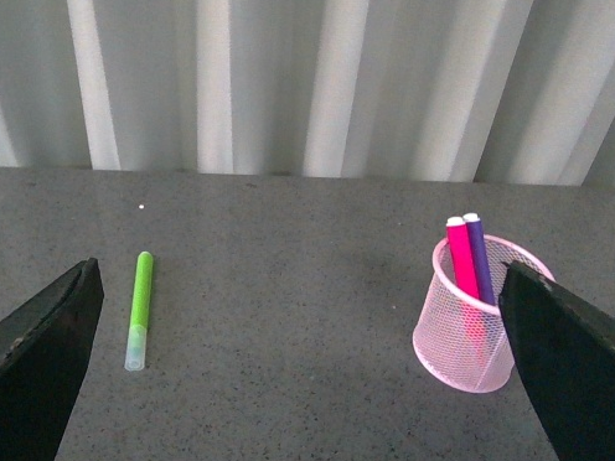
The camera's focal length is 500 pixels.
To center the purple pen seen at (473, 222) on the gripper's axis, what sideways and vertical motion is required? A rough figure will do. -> right 17 cm, down 16 cm
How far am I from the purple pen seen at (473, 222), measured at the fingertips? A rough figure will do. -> about 33 cm
